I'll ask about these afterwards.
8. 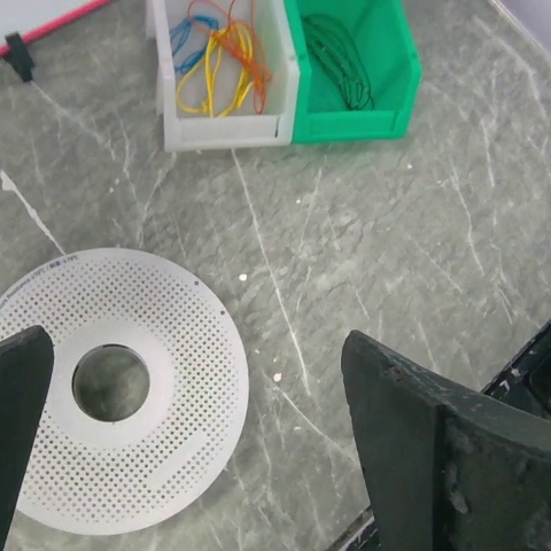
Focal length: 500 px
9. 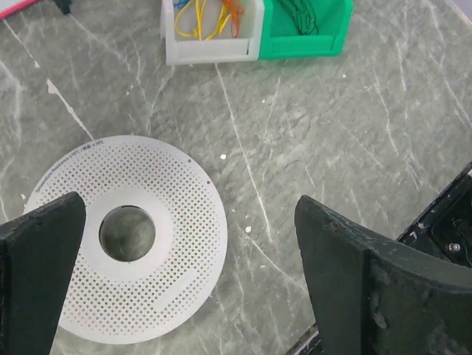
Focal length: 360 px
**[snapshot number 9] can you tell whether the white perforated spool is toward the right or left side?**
left

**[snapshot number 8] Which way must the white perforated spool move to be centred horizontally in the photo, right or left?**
right

